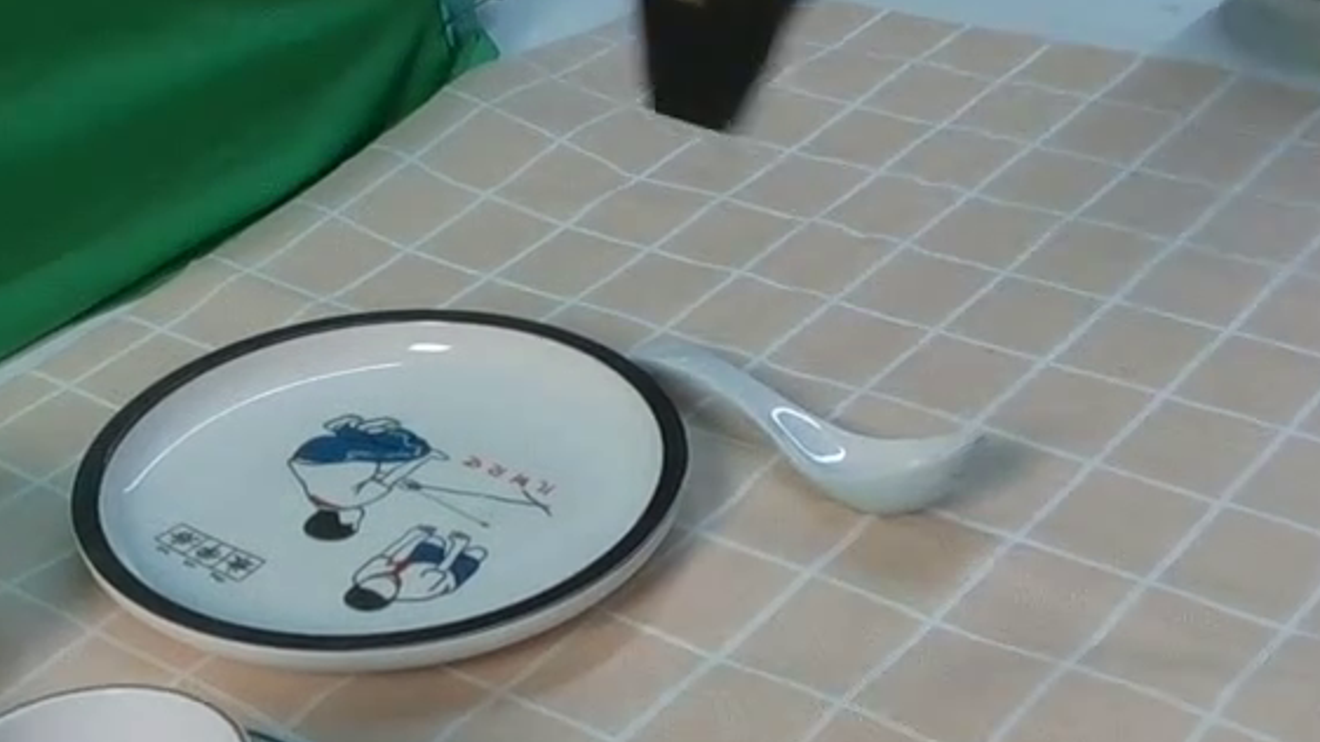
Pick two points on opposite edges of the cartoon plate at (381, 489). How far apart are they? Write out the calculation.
Real span ≈ 18.6 cm
Edges: (73, 505), (683, 477)
Span in pixels = √((683 - 73)² + (505 - 477)²) = 611 px
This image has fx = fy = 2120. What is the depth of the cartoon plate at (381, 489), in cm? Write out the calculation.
Depth = focal length · real span / span in pixels = 2120 · 18.6 / 611 = 64.5 cm
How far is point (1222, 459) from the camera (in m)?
0.650
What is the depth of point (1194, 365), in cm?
69.4
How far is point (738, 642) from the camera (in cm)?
60.1
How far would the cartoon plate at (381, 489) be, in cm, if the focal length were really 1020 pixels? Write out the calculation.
Depth = focal length · real span / span in pixels = 1020 · 18.6 / 611 = 31.1 cm
